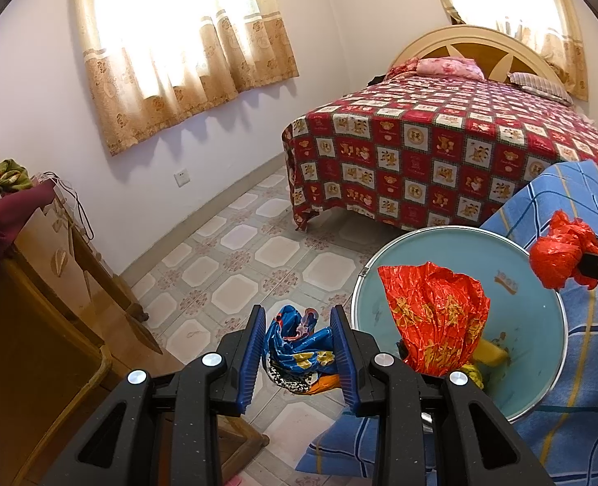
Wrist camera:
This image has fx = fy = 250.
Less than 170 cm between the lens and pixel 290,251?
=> Yes.
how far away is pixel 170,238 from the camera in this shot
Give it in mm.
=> 1438 mm.
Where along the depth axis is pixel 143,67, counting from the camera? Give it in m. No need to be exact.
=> 0.90 m.
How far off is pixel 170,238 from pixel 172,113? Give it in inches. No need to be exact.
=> 30 in.
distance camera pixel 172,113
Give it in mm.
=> 1122 mm.
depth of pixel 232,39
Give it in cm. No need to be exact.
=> 117 cm.
